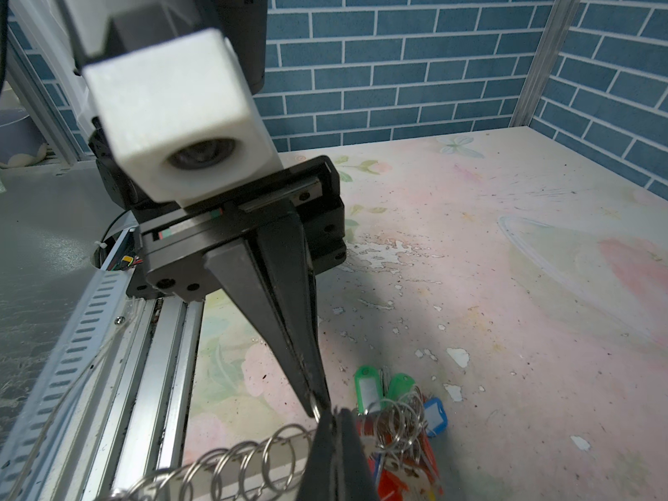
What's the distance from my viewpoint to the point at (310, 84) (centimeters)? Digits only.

59.9

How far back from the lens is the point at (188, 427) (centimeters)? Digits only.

22.9

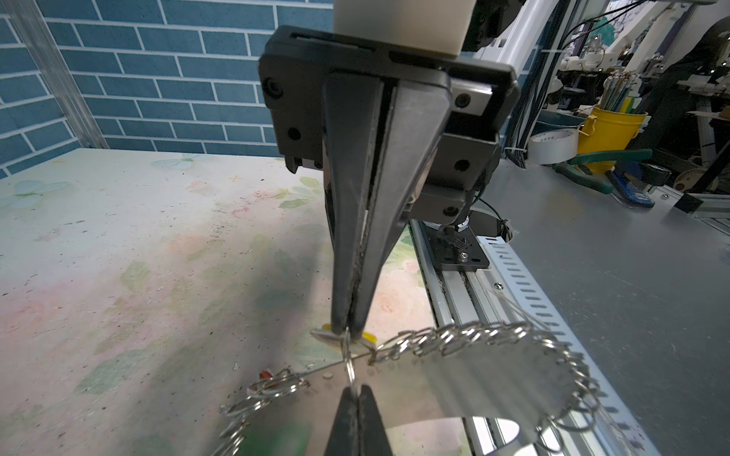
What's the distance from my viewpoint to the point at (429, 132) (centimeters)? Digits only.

7.9

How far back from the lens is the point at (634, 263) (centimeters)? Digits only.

34.7

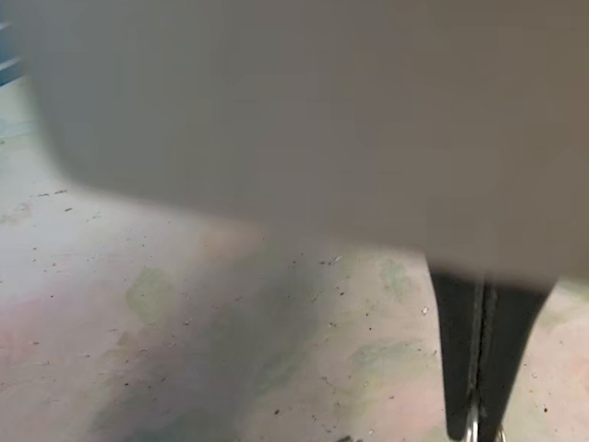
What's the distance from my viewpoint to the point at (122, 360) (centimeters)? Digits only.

33.1

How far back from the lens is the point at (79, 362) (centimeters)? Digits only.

33.7

